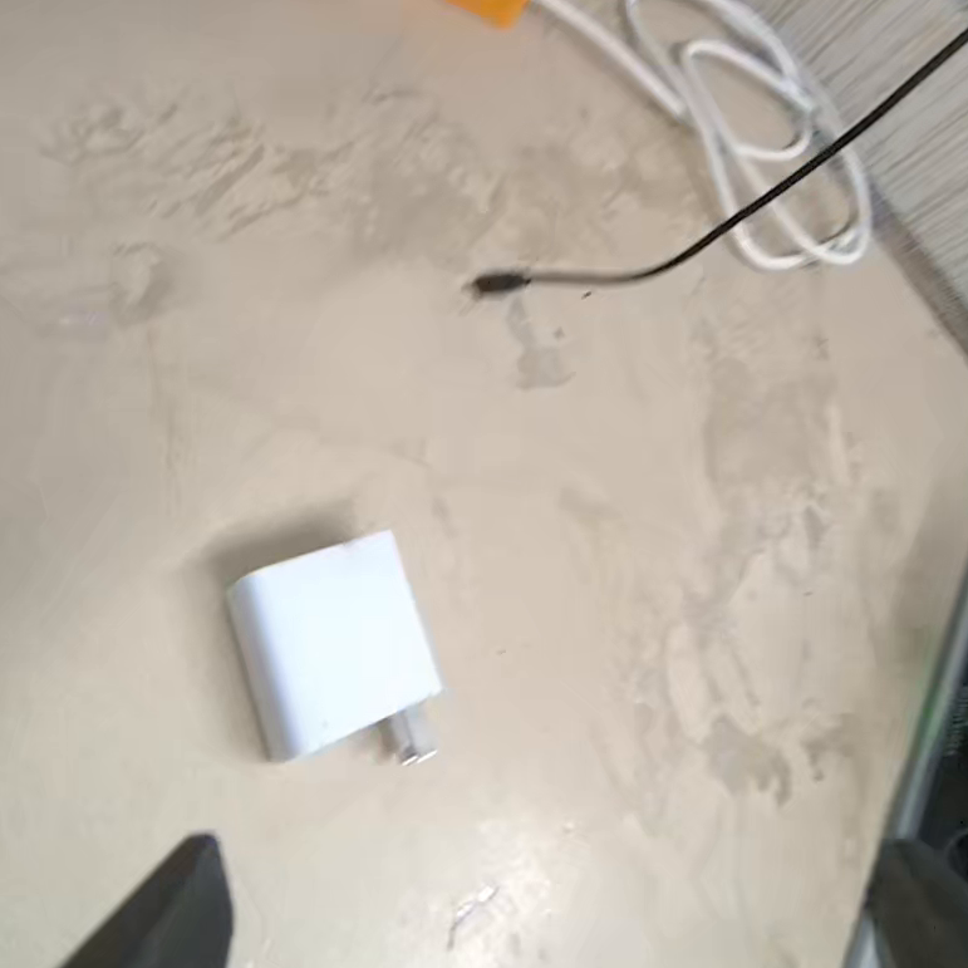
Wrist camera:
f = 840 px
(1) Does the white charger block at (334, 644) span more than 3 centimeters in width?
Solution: Yes.
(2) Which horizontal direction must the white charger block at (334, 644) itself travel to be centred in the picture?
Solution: Right.
